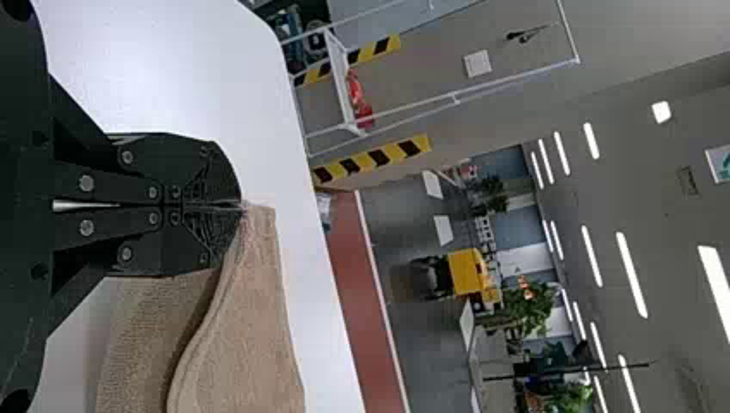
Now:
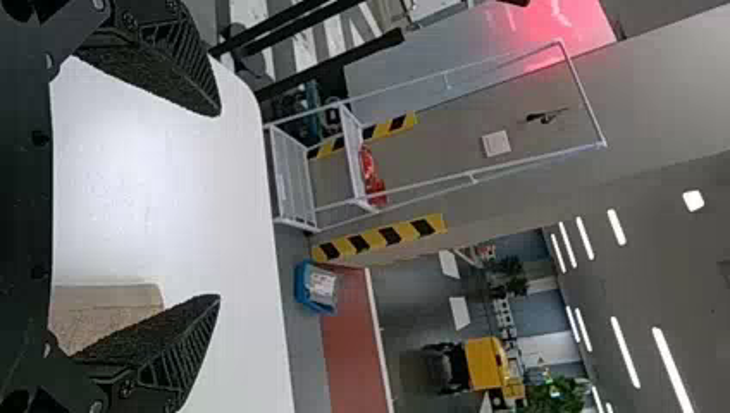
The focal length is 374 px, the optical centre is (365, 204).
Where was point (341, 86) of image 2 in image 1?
[323, 10]
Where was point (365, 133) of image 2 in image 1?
[350, 57]
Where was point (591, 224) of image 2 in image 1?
[568, 140]
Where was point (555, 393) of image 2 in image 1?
[528, 295]
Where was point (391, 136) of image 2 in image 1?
[376, 60]
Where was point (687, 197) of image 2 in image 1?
[656, 108]
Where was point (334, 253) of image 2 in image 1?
[327, 177]
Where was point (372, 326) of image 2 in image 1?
[365, 242]
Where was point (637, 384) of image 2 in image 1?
[600, 283]
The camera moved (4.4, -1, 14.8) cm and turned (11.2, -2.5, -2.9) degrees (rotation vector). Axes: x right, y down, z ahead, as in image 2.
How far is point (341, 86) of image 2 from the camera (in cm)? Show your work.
In image 1: (323, 10)
Lens distortion: small
Corrected for the turn = (323, 10) rotated by (-11.2, 2.5, 2.9) degrees = (349, 94)
Shift in x = 349 - 341 = 8 px, too small to triangulate
Estimated depth ~ 253.8 cm
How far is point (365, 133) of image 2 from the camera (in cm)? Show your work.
In image 1: (350, 57)
Lens distortion: small
Corrected for the turn = (350, 57) rotated by (-11.2, 2.5, 2.9) degrees = (372, 136)
Shift in x = 372 - 365 = 7 px, too small to triangulate
Estimated depth ~ 225.5 cm
